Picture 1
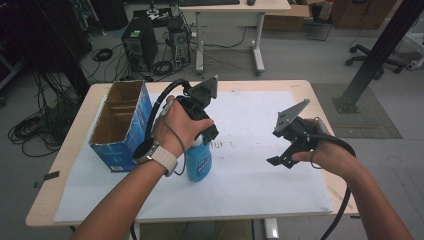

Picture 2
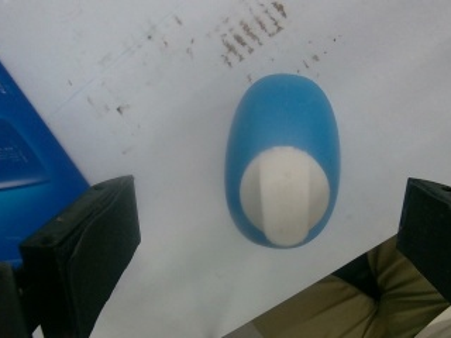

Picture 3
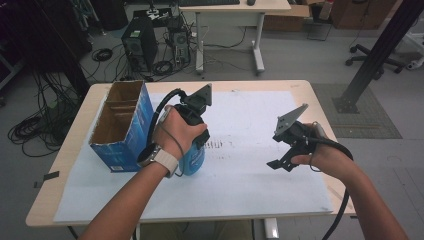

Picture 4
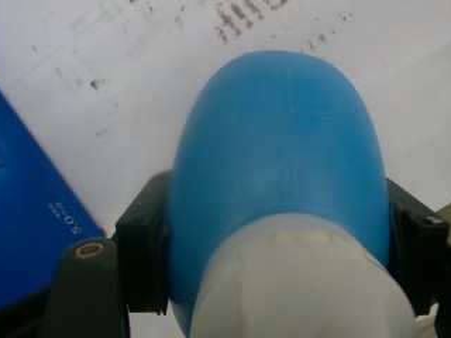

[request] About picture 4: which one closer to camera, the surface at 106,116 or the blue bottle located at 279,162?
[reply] blue bottle located at 279,162
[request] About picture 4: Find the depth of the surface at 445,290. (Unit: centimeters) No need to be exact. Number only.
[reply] 7
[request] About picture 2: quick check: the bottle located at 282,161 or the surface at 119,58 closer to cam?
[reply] bottle located at 282,161
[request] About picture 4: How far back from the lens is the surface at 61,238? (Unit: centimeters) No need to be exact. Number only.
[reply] 24
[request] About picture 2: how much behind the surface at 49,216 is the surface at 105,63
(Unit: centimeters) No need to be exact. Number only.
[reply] 5
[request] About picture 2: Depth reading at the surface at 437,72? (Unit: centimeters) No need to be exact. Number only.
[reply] 27
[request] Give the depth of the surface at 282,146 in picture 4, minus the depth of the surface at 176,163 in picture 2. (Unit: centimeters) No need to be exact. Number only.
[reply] -24
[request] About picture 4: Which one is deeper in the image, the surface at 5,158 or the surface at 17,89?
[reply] surface at 17,89
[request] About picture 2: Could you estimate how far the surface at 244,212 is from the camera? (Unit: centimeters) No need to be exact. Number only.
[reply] 11
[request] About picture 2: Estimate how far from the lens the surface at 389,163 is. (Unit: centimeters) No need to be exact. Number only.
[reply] 28
